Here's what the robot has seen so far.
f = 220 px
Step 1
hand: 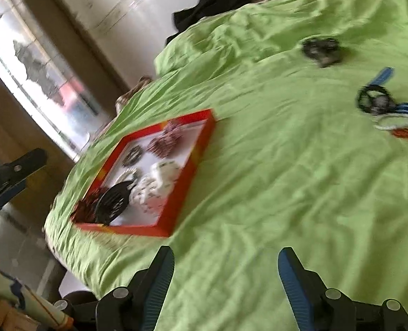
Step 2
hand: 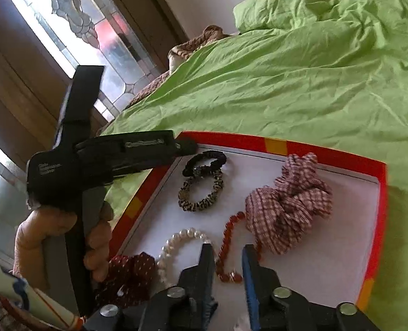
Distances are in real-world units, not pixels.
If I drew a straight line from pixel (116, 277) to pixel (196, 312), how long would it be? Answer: 0.170 m
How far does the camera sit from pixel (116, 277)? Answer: 0.191 m
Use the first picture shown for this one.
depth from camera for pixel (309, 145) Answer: 0.268 m
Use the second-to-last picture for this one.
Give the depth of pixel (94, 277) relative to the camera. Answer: 0.280 m
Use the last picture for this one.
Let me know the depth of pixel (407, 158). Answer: 0.163 m
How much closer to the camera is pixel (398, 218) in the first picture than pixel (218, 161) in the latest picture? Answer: 0.129 m
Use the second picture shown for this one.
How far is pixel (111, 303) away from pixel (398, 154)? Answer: 0.358 m
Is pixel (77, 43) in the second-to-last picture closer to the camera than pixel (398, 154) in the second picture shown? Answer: no
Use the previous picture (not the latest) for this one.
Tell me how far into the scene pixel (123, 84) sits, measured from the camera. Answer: 1.353 m
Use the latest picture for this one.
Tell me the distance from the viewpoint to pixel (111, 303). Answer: 0.177 m
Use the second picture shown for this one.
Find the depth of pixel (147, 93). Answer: 0.627 m
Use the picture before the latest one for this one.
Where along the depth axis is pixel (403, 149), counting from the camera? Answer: 0.182 m
